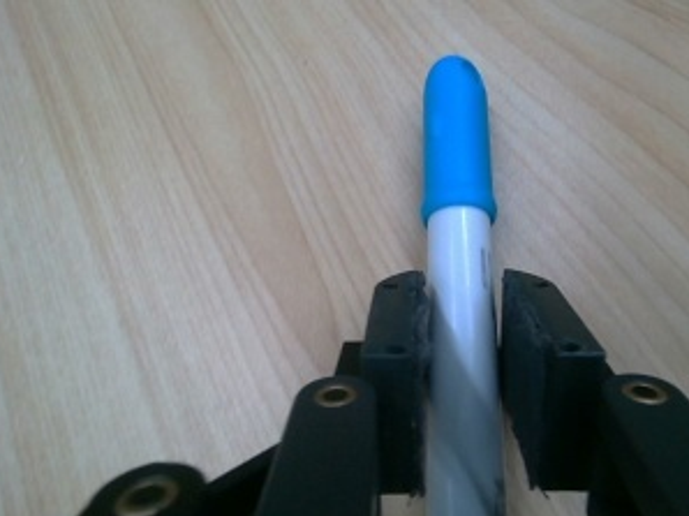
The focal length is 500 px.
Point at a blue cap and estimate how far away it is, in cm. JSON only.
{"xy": [456, 107], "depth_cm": 10.4}
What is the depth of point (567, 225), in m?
0.12
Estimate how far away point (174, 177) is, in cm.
13.1
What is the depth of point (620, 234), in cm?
12.4
